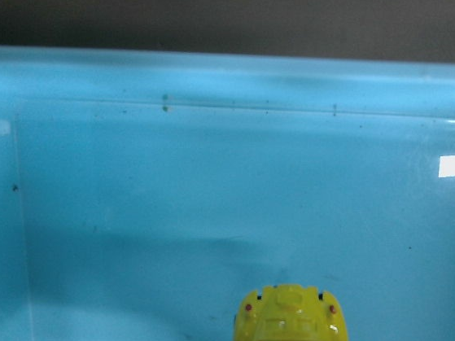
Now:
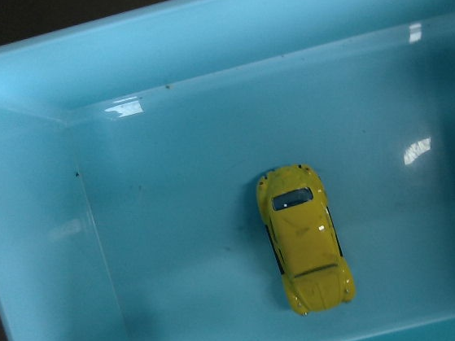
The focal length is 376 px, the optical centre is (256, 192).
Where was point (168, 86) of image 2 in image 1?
[165, 107]
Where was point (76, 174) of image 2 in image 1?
[15, 188]
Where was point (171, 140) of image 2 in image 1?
[151, 180]
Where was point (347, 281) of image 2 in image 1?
out of view
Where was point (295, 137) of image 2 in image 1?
[316, 226]
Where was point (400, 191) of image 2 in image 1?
[428, 334]
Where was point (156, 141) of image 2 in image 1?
[131, 175]
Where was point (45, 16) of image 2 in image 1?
out of view
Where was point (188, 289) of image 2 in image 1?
out of view
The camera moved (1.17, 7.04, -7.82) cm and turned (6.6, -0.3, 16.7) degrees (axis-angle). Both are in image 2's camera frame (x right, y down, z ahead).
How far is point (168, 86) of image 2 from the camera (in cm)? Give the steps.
Same point in image 1: (165, 107)
Lens distortion: small
Without the rotation = (165, 107) rotated by (-6.6, 0.3, -16.7) degrees = (154, 180)
Shift in y = 180 − 86 = 94 px
Pixels from centre = 180 − 192 = -12 px
Depth = (focal length × move down − pixels from centre × move ahead) ÷ shift = (376 × 7.04 − (-12) × (-7.82)) ÷ 94 = (2647.04 − 93.84) ÷ 94 = 2553.2 ÷ 94 = 27.2 cm
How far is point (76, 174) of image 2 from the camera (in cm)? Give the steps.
Same point in image 1: (15, 188)
Lens distortion: small
Without the rotation = (15, 188) rotated by (-6.6, 0.3, -16.7) degrees = (29, 301)
Shift in y = 301 − 174 = 127 px
Pixels from centre = 301 − 192 = 109 px
Depth = (focal length × move down − pixels from centre × move ahead) ÷ shift = (376 × 7.04 − 109 × (-7.82)) ÷ 127 = (2647.04 − (-852.38)) ÷ 127 = 3499.42 ÷ 127 = 27.6 cm
